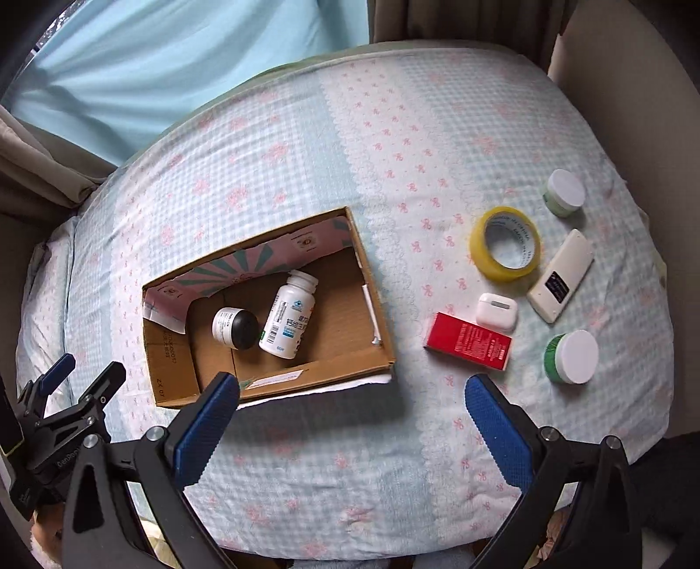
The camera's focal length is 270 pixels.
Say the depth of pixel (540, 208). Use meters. 0.350 m.
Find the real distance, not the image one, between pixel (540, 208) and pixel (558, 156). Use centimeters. 13.6 cm.
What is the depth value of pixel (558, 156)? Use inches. 13.4 in.
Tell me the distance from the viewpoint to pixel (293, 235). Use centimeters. 31.0 cm.
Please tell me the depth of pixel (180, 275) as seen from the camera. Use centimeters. 31.9 cm.
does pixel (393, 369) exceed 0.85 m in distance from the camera No.
